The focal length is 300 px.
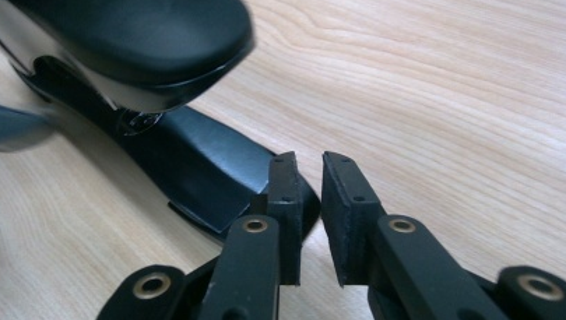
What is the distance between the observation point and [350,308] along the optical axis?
12.1cm

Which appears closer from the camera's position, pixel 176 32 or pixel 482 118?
pixel 176 32

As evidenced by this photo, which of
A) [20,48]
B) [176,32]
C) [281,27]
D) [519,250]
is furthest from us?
[281,27]

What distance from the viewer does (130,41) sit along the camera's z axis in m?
0.061

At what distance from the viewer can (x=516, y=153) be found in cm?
14.9

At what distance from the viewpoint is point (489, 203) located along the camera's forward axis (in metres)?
0.137

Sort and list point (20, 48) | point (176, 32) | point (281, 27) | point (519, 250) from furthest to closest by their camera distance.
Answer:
point (281, 27)
point (20, 48)
point (519, 250)
point (176, 32)

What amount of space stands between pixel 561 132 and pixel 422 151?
70mm

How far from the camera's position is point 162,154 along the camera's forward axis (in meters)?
0.152

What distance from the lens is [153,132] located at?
0.160 meters

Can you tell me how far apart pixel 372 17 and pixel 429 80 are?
0.070 meters

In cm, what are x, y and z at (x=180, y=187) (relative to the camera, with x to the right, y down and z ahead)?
(-4.7, 1.3, 14.2)

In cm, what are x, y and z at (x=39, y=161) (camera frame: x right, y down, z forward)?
(-14.3, 0.1, 17.7)

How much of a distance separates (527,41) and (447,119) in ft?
0.283

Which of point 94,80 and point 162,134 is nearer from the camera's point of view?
point 94,80

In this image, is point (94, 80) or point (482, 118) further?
point (482, 118)

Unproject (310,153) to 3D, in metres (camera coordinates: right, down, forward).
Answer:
(0.015, -0.004, 0.161)

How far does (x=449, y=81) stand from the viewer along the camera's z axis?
17.7 centimetres

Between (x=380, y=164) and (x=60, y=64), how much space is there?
0.624ft

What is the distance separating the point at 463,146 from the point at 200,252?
0.139 m

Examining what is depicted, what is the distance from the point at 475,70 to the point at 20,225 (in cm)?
26.7

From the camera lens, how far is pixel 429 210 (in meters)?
0.138

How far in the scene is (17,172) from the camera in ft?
0.572
